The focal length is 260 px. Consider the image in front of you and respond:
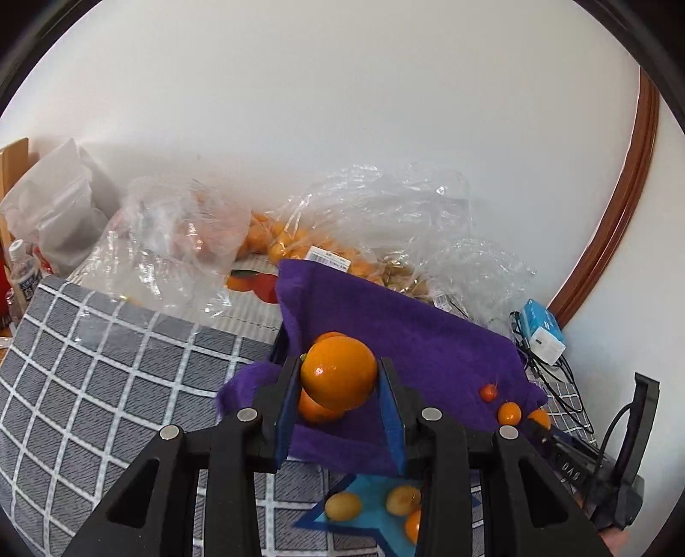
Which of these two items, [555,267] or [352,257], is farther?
[555,267]

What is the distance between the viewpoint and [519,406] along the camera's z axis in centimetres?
26.5

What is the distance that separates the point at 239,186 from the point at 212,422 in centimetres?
34.4

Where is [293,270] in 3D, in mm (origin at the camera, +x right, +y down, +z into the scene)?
(-50, -30, 288)

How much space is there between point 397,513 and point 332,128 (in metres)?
0.449

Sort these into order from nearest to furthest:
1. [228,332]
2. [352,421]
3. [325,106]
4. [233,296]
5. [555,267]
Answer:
[352,421]
[228,332]
[233,296]
[325,106]
[555,267]

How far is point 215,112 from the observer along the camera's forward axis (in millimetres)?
296

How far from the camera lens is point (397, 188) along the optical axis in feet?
1.078

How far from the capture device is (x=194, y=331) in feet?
0.694

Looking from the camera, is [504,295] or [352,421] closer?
[352,421]

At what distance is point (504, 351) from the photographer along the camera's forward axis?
0.332m

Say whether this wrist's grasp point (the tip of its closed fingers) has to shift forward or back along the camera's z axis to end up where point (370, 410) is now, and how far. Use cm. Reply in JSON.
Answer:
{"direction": "forward", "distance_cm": 9.0}

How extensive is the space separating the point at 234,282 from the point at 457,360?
0.297 metres

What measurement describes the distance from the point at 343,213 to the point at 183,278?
22.9 cm

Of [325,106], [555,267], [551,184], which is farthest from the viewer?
[555,267]

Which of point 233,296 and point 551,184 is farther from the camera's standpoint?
point 551,184

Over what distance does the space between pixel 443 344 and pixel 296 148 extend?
34.9 centimetres

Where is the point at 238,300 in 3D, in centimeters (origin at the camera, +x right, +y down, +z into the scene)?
(-11.0, 0.3, 27.6)

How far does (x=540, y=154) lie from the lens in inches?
13.01

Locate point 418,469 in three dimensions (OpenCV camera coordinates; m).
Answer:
(0.024, 0.051, 0.063)

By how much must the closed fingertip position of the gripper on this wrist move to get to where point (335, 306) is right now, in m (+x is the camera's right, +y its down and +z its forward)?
(-0.003, -0.024, 0.174)

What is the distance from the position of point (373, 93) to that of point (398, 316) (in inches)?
12.67

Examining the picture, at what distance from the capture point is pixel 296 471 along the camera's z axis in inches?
6.36

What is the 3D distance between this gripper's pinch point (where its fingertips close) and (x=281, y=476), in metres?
0.105

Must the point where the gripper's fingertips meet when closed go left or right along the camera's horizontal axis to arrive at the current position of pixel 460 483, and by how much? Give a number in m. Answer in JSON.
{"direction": "right", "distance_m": 0.030}

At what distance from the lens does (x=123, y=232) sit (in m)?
0.203

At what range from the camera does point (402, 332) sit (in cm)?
32.0
